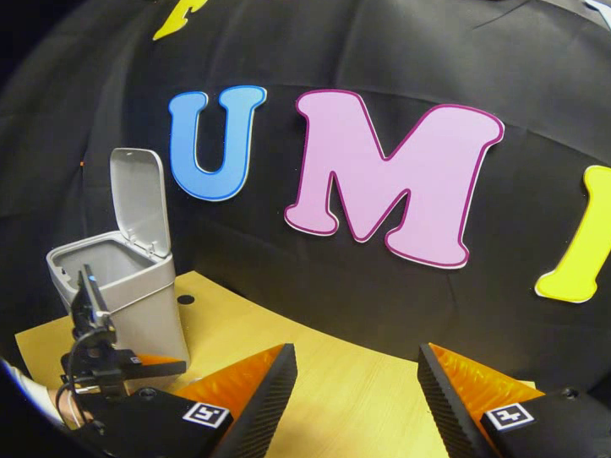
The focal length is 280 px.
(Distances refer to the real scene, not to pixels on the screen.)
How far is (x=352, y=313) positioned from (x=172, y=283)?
1.205 ft

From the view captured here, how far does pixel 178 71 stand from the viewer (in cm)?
54.8

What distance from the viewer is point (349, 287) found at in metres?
0.523

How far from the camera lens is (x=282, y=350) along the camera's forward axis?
138 millimetres

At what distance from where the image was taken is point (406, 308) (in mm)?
475

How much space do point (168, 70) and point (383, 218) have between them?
709 mm

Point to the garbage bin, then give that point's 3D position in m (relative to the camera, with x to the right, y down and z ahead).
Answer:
[135, 294], at (-0.258, 0.105, 0.335)

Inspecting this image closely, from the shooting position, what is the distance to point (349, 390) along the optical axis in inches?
17.48

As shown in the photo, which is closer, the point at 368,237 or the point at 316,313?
the point at 368,237

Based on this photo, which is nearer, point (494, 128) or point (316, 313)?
point (494, 128)

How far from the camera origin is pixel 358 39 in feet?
1.184

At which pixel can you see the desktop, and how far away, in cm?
(351, 431), 34.2 cm

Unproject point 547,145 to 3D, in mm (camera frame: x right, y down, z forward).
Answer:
(353, -150, 266)

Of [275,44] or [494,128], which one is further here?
[275,44]

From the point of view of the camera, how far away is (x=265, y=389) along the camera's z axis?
9.4 cm

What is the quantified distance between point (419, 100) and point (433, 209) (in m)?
0.199

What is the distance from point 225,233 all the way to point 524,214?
632 millimetres

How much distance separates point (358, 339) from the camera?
57.0 cm

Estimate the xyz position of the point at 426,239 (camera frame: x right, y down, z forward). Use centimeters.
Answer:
(19.5, 1.9, 40.7)
